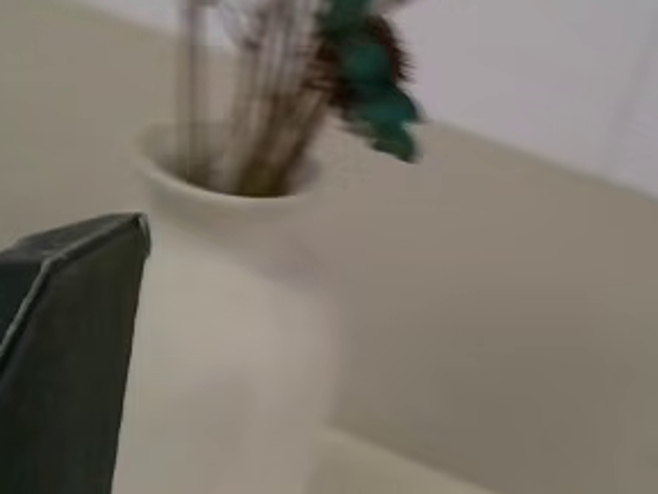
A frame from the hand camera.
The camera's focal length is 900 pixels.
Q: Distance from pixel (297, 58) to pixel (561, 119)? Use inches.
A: 20
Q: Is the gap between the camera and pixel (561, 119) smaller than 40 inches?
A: yes
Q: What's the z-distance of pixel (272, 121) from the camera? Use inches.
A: 9
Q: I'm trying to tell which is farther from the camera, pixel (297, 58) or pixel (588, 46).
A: pixel (588, 46)
